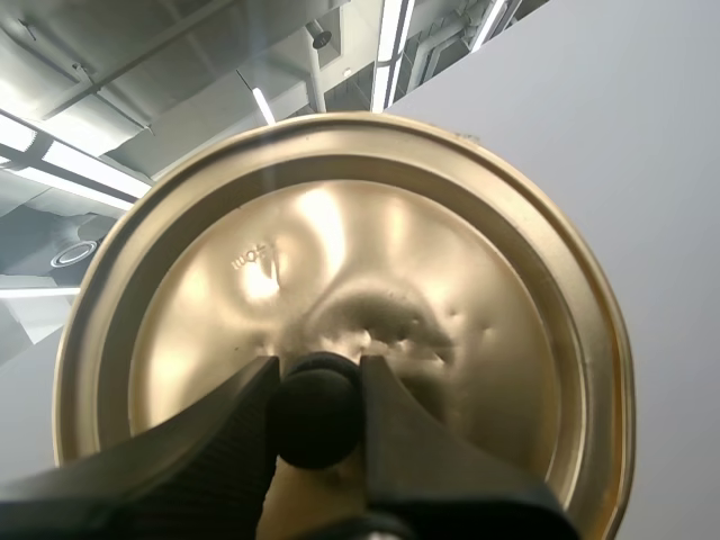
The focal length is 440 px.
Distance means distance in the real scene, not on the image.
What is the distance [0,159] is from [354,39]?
1485 mm

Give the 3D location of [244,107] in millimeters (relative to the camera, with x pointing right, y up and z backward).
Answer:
(-558, 731, -1973)

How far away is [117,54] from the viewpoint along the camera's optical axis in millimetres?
1422

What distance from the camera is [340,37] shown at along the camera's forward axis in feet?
6.248

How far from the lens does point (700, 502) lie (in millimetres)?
394

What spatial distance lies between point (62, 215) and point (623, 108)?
2068mm

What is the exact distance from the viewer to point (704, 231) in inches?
16.81

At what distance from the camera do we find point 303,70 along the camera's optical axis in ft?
6.384

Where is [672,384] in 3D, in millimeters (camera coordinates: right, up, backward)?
(280, -106, -398)

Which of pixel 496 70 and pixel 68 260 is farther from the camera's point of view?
pixel 68 260

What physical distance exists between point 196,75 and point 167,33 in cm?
23.6

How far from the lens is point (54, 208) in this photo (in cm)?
176.4

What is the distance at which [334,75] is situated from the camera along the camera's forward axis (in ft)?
7.034

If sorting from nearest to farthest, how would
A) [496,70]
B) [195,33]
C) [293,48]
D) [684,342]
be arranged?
[684,342], [496,70], [195,33], [293,48]

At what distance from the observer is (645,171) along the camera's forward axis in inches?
17.55

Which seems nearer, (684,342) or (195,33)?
(684,342)

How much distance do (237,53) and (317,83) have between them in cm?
50.6
